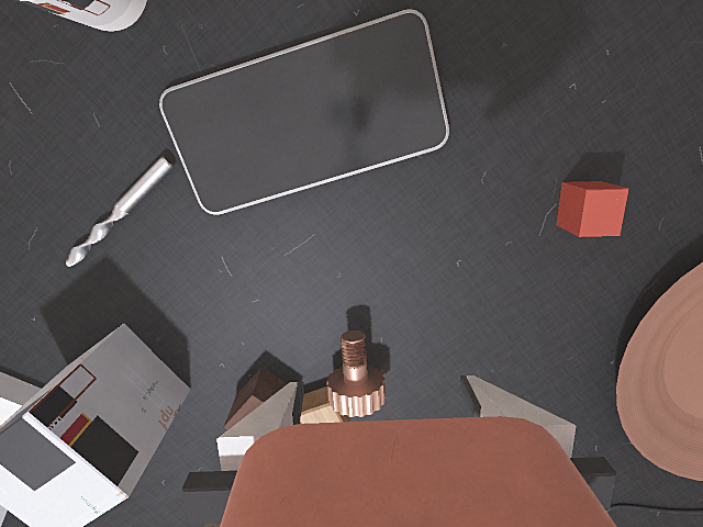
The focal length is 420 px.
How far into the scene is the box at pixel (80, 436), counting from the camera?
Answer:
21.3 cm.
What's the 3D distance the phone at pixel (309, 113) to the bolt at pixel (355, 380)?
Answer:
16.3 cm.
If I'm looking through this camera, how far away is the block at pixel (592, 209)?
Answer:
23.4 cm.
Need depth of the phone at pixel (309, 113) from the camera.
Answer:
23.5 cm.
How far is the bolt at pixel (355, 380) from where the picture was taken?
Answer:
27.0 cm.
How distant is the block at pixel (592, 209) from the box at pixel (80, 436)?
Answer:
29.4 cm.
